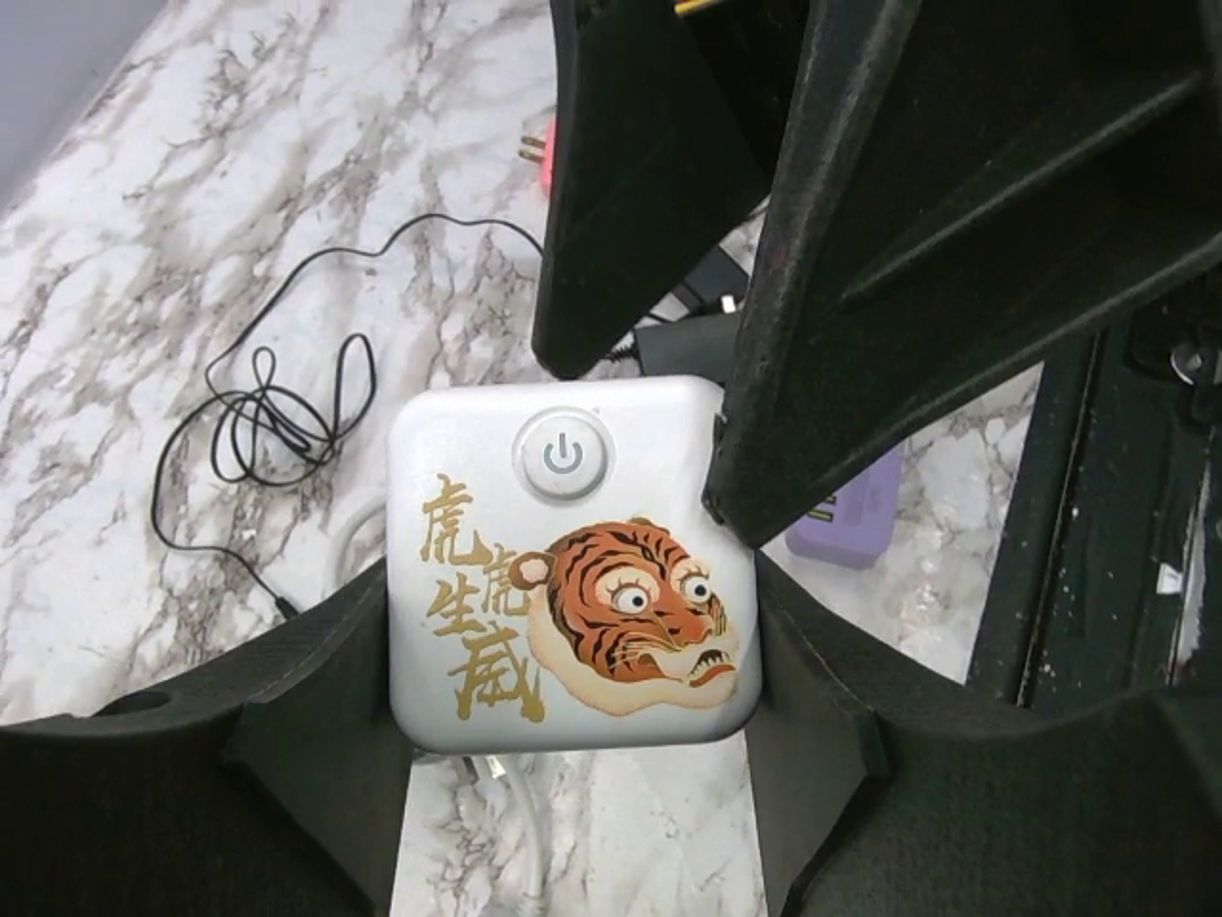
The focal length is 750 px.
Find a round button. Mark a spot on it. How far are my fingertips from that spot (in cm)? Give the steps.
Where the fingertips would meet: pixel (583, 563), depth ≈ 14.9 cm
Round button: pixel (562, 447), depth ≈ 11.2 cm
Forward = object depth − fingertip depth = 11.2 − 14.9 = -3.7 cm
Right of the fingertips ≈ -0.1 cm
Down from the fingertips ≈ -2.2 cm
Distance = √(forward² + right² + down²) = √((-3.7)² + (-0.1)² + (-2.2)²) = 4.3 cm
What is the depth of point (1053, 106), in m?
0.10
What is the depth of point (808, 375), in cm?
10.1
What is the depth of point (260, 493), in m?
0.45
